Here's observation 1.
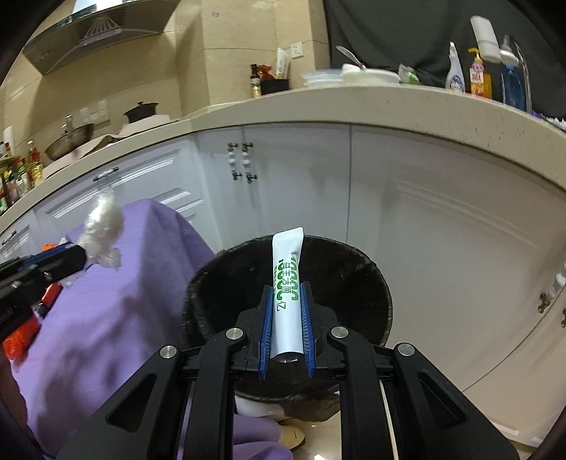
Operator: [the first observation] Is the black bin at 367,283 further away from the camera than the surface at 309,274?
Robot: no
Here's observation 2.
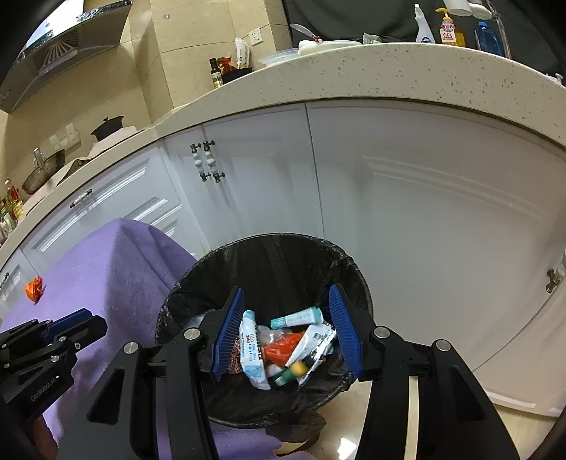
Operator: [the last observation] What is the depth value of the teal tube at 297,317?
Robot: 334 mm
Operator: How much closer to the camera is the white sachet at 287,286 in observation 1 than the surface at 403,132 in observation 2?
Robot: 81 mm
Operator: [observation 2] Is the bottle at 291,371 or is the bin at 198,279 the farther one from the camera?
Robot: the bin
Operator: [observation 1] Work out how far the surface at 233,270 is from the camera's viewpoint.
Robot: 355 mm
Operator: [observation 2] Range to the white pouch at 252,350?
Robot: 283 mm
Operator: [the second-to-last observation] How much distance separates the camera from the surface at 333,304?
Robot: 375 mm
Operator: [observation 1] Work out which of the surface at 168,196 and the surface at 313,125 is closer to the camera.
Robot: the surface at 313,125
